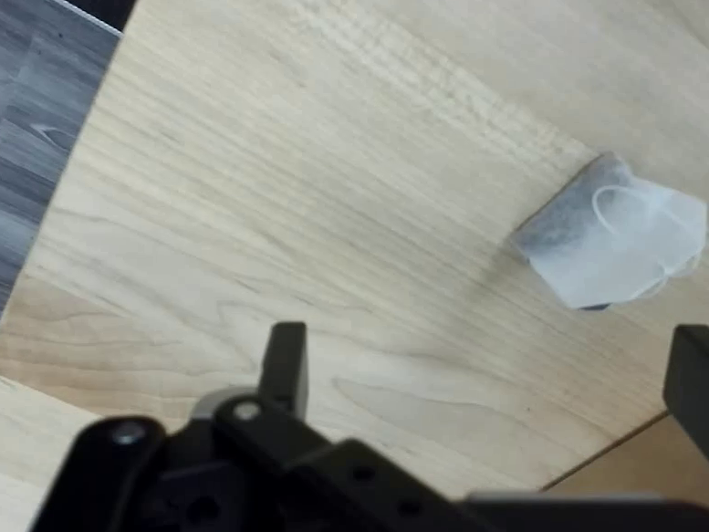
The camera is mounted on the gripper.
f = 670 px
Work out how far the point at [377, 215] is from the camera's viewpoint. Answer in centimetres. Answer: 21.8 centimetres
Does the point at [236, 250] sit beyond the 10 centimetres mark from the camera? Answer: yes
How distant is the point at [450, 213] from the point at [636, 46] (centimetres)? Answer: 7.4 centimetres
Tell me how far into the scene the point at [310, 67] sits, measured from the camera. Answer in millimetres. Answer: 197 millimetres
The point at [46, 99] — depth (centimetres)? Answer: 105.4 centimetres
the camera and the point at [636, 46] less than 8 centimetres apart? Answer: no
